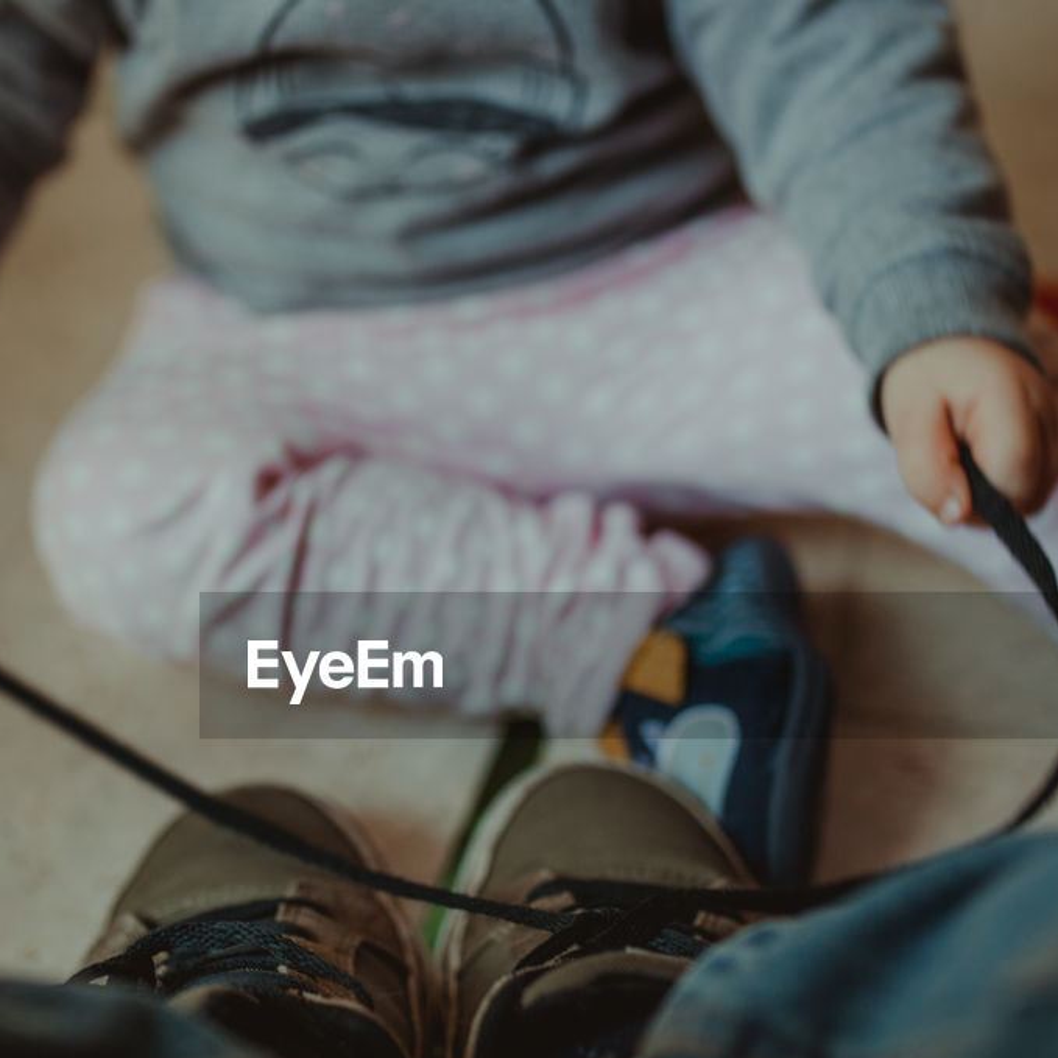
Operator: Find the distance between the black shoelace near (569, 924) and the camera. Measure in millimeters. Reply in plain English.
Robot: Along the camera's viewing axis, the black shoelace near (569, 924) is 465 millimeters out.
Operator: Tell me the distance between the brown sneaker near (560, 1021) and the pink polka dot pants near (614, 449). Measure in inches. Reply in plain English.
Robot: The direct distance between the brown sneaker near (560, 1021) and the pink polka dot pants near (614, 449) works out to 11 inches.
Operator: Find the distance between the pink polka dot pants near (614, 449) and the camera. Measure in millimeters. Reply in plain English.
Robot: The camera is separated from the pink polka dot pants near (614, 449) by 628 millimeters.
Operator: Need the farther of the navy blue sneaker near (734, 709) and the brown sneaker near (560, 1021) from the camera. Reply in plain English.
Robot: Of the navy blue sneaker near (734, 709) and the brown sneaker near (560, 1021), the one sitting further away is the navy blue sneaker.
